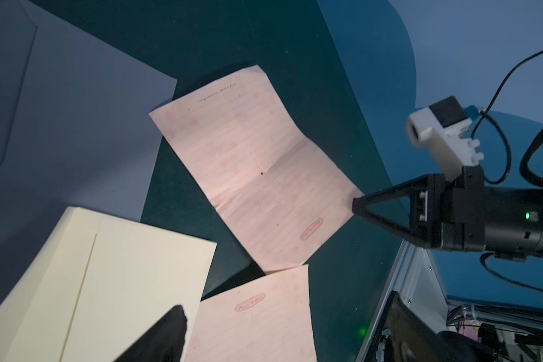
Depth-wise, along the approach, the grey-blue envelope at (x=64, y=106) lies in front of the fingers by eleven centimetres.
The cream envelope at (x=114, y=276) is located fifteen centimetres from the end effector's fingertips.
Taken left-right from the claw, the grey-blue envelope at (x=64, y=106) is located seventeen centimetres left.
